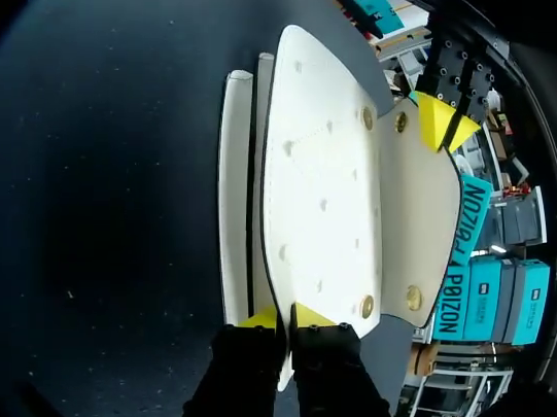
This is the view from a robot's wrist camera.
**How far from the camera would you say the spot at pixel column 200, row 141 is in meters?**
Around 0.118 meters.

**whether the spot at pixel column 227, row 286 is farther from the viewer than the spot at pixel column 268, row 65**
No

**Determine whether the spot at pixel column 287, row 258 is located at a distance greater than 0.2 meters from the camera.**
No

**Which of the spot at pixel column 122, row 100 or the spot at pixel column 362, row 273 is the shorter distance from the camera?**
The spot at pixel column 122, row 100, by the look of it.

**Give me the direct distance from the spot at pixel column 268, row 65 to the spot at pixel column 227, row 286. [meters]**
0.171 meters

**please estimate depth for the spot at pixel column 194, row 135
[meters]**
It's about 0.115 meters away.

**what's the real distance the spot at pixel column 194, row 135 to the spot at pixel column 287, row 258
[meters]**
0.087 meters

